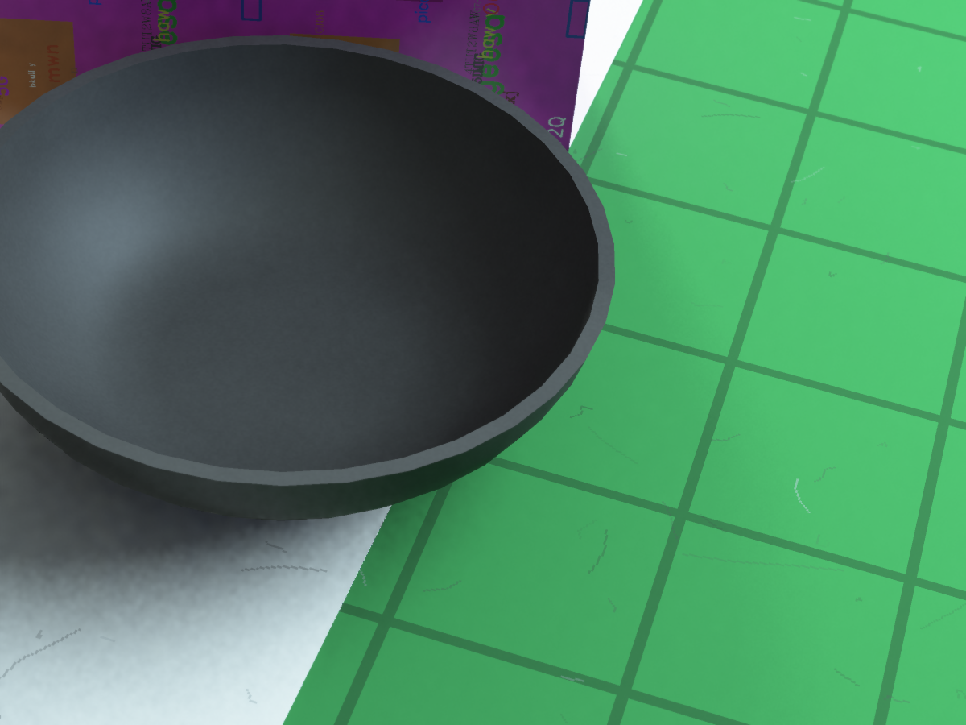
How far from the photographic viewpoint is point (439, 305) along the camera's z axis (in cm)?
42.6

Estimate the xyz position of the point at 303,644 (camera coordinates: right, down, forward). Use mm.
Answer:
(-31, 48, 371)

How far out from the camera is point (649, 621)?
381mm

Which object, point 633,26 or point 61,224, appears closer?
point 61,224

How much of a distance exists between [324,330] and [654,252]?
0.248ft

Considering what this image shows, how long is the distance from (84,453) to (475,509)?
77mm

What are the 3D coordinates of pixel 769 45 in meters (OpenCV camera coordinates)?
(0.067, -0.074, 0.507)

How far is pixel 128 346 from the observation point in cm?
41.2

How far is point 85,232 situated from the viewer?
42.0 centimetres

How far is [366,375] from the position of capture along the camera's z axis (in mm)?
412

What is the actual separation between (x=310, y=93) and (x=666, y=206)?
0.08 metres

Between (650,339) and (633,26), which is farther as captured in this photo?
(633,26)

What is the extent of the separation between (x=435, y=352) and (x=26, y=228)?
81 millimetres

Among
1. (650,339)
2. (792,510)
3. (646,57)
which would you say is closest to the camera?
(792,510)

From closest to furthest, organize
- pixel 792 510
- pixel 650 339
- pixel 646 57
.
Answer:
pixel 792 510
pixel 650 339
pixel 646 57

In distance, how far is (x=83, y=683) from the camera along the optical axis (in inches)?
14.21

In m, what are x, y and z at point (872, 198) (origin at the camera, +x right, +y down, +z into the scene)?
(0.085, -0.036, 0.470)

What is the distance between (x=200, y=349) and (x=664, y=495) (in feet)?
0.30

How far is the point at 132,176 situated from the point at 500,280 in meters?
0.08

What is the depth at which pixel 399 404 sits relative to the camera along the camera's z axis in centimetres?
40.7

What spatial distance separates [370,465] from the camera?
0.35 meters

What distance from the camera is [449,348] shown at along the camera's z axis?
419 mm
